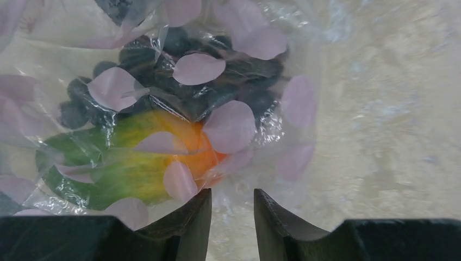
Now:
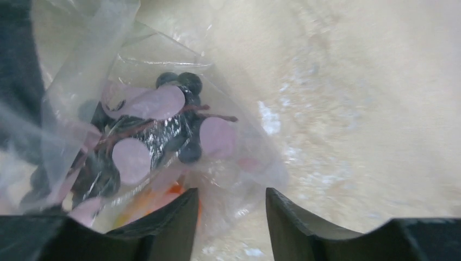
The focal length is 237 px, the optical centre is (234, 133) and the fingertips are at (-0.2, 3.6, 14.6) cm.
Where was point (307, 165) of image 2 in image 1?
[372, 89]
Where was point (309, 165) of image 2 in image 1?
[374, 90]
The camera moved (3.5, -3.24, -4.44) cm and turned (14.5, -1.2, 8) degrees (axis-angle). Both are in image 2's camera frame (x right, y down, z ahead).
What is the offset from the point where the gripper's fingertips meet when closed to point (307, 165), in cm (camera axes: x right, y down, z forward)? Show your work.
In image 1: (372, 89)
Lens distortion: small
Corrected for the turn = (372, 89) rotated by (-14.5, 1.2, -8) degrees = (372, 130)
Parallax in x = 372 - 307 = 65 px
Pixels from centre = 372 - 234 = 138 px
Depth = (focal length * move right - pixels from centre * move ahead) / parallax = (237 * 3.5 - 138 * (-4.44)) / 65 = (829.5 - (-612.72)) / 65 = 1442.22 / 65 = 22.2 cm
Right of the camera = (x - centre x) * depth / focal length = (307 - 234) * 22.2 / 237 = 6.8 cm
Down from the camera = (y - centre y) * depth / focal length = (165 - 133) * 22.2 / 237 = 3.0 cm
Offset = (right, down, depth) - fingertips = (6.8, 3.0, 22.2) - (-0.2, 3.6, 14.6) = (7.0, -0.6, 7.6) cm
Would the fingertips close on that exact spot? no
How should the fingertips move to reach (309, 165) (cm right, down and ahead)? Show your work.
In image 1: (374, 90)
Lens distortion: small
Corrected for the turn = (374, 90) rotated by (-14.5, 1.2, -8) degrees = (374, 131)
Parallax in x = 374 - 309 = 65 px
Pixels from centre = 374 - 234 = 140 px
Depth = (focal length * move right - pixels from centre * move ahead) / parallax = (237 * 3.5 - 140 * (-4.44)) / 65 = (829.5 - (-621.6)) / 65 = 1451.1 / 65 = 22.3 cm
Right of the camera = (x - centre x) * depth / focal length = (309 - 234) * 22.3 / 237 = 7.1 cm
Down from the camera = (y - centre y) * depth / focal length = (165 - 133) * 22.3 / 237 = 3.0 cm
Offset = (right, down, depth) - fingertips = (7.1, 3.0, 22.3) - (-0.2, 3.6, 14.6) = (7.3, -0.6, 7.7) cm
Would the fingertips close on that exact spot? no
